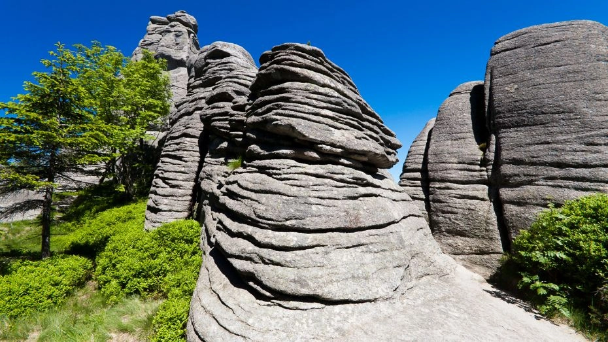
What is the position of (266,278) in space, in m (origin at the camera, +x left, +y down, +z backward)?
(0.99, 2.84, -5.57)

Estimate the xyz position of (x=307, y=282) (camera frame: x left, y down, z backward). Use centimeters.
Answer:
(-9, 288, -544)

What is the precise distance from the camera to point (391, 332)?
507 cm

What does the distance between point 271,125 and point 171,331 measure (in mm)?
6794

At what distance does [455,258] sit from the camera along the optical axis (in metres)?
11.1

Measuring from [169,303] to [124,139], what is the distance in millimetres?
18346

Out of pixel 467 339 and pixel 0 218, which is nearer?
pixel 467 339

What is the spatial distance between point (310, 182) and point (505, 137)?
1098cm

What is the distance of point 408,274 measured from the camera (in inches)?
281

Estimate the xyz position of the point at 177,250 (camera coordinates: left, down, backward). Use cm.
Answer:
(561, 351, -934)

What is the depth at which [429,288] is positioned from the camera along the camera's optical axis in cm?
718

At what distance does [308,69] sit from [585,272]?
1106cm

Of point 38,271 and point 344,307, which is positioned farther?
point 38,271

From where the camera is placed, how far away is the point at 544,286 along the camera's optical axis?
718cm

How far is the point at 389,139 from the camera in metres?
11.1

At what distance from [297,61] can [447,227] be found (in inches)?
457

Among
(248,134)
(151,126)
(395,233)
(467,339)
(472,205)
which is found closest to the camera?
(467,339)

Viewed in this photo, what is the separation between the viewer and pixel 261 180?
23.9 ft

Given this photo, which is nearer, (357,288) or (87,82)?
(357,288)

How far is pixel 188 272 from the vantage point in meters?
8.30

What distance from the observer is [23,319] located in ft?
23.2

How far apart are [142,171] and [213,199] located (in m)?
18.3

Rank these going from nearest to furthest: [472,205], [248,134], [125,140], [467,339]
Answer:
[467,339], [248,134], [472,205], [125,140]
